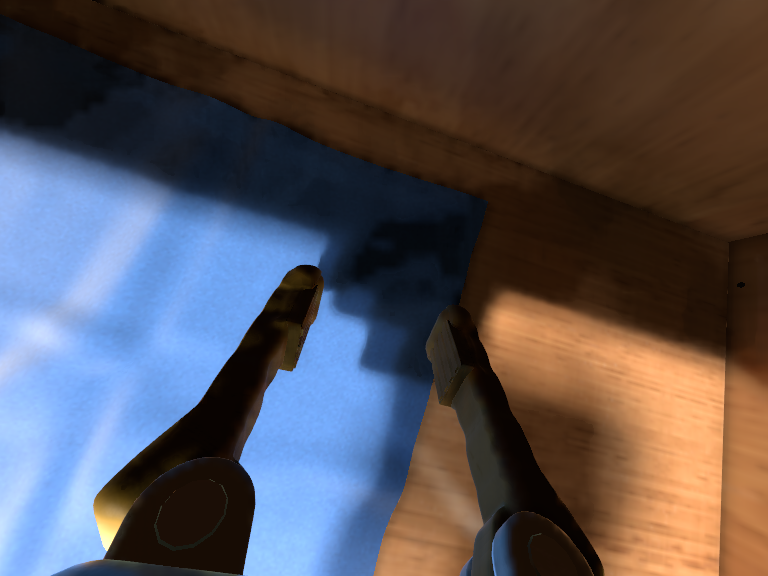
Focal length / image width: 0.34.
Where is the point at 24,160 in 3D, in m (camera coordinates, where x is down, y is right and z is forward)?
(-0.070, -0.196, 0.156)

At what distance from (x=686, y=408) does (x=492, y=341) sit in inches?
6.23

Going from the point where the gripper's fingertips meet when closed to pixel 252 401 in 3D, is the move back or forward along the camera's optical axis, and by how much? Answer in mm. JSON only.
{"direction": "back", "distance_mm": 66}

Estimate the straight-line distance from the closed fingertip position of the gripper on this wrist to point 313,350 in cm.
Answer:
5.5

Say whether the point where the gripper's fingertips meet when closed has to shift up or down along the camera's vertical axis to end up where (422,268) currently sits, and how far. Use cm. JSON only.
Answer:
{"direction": "up", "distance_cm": 2.5}

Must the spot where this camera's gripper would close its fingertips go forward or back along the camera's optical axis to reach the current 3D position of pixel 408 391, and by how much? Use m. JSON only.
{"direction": "forward", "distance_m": 0.036}

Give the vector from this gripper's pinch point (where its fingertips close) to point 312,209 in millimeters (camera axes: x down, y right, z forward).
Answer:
(-62, -42, 44)

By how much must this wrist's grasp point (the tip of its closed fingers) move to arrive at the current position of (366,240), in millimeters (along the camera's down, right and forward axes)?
(-43, -8, 47)

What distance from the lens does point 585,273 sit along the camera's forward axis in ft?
0.69

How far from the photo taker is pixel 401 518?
6.48 inches

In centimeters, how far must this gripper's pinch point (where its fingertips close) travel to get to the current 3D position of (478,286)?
9.1

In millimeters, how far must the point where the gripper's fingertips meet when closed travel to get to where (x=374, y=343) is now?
44

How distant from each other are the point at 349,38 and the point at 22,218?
202mm

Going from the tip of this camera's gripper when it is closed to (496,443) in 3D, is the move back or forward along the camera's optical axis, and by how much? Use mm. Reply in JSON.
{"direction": "back", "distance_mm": 56}

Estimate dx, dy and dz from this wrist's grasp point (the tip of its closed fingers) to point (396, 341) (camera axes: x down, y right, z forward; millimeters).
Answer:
(21, 11, 41)

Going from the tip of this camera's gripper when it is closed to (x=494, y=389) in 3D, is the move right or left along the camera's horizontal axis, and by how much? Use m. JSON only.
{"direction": "right", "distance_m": 0.040}

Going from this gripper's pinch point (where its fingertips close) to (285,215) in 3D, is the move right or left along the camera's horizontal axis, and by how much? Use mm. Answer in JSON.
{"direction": "left", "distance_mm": 58}

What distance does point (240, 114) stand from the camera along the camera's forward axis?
0.18 metres

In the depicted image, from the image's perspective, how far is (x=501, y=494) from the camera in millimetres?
71

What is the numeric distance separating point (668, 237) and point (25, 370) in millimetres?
418
